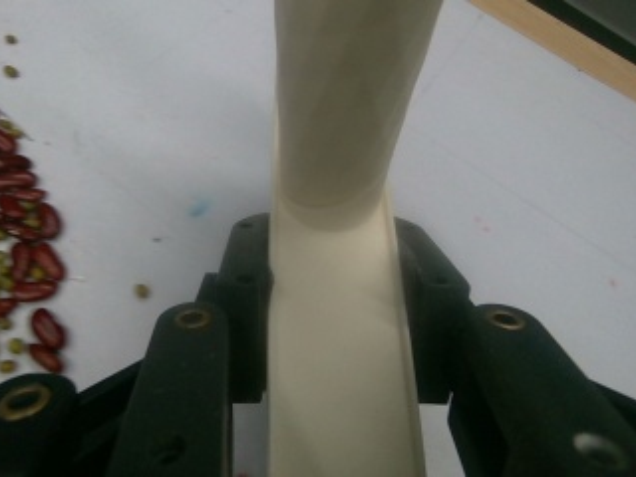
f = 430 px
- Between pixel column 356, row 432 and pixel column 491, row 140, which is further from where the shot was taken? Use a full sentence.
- Given pixel column 491, row 140 and pixel column 356, row 432, the farther one from the lens is pixel column 491, row 140.
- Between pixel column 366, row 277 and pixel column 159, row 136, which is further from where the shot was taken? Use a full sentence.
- Given pixel column 159, row 136 and pixel column 366, row 277, the farther one from the lens is pixel column 159, row 136.
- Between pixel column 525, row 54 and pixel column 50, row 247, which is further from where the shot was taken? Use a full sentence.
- Given pixel column 50, row 247 and pixel column 525, row 54, the farther one from the lens is pixel column 525, row 54.
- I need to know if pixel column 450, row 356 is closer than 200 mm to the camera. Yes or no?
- yes
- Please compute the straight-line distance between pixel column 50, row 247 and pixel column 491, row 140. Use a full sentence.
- The 3D distance between pixel column 50, row 247 and pixel column 491, row 140 comes to 238 mm.
